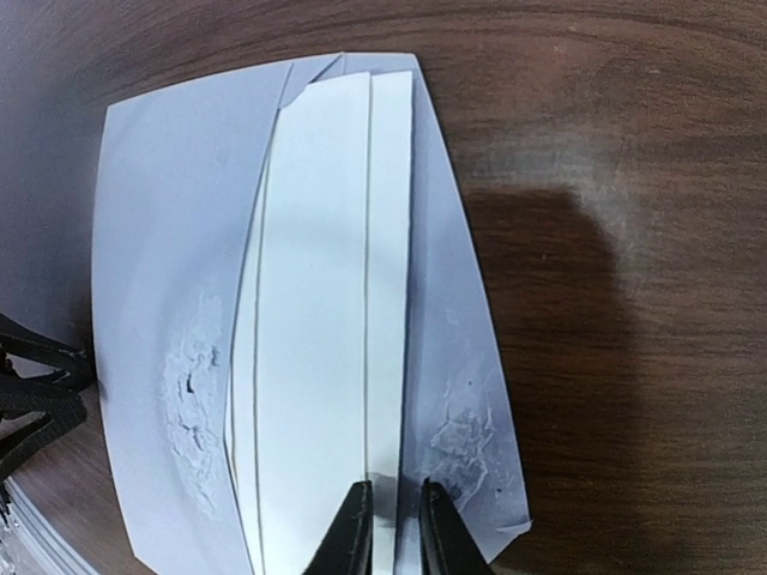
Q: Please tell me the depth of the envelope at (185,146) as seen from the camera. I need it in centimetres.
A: 11.4 centimeters
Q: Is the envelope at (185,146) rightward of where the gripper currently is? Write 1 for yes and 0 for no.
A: 0
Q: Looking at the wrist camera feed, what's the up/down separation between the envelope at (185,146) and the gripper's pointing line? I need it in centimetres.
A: 8.2 centimeters up
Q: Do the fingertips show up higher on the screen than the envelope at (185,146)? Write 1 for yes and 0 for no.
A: 0
